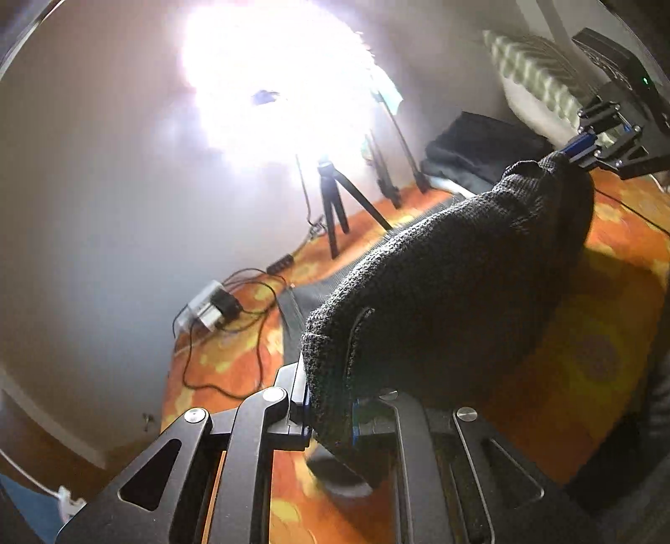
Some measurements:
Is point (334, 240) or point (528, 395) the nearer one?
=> Point (528, 395)
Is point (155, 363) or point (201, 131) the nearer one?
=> Point (201, 131)
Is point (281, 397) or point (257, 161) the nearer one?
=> Point (281, 397)
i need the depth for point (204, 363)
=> 44.7 cm
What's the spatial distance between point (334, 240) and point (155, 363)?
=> 66.1 cm
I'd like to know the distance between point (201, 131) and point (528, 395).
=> 66.0 cm
